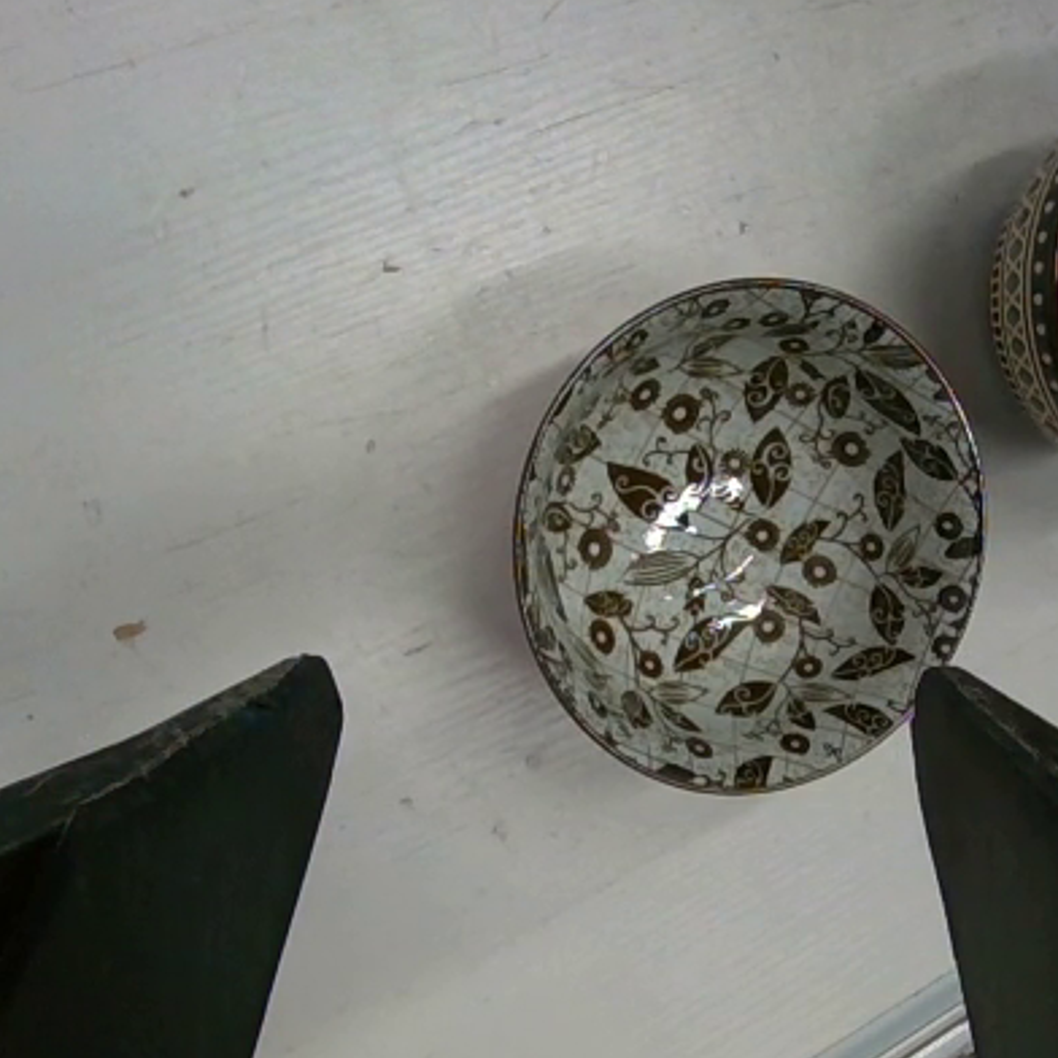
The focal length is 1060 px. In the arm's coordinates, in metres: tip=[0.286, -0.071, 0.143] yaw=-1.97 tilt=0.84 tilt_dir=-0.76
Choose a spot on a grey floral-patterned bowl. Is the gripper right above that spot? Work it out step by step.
Grey floral-patterned bowl: at (751, 500)
Spot straight below the gripper: (453, 584)
Gap right in the image ≈ 0.079 m
Gap up in the image ≈ 0.021 m
Image right, in the arm's axes = (cos(yaw), sin(yaw)) = (cos(-1.97), sin(-1.97)) = (-0.389, -0.921)
Image up, in the arm's axes = (-sin(yaw), cos(yaw)) = (0.921, -0.389)
Move = gap right × image right + gap up × image up = 0.079 × (-0.389, -0.921) + 0.021 × (0.921, -0.389) = (-0.011, -0.081) m
New position = tip + move = (0.286, -0.071) + (-0.011, -0.081) = (0.275, -0.152) m
Distance to move = √((-0.011)² + (-0.081)²) = 0.082 m
Lined up (within 0.02 m)? 0.082 ≥ 0.02, so no
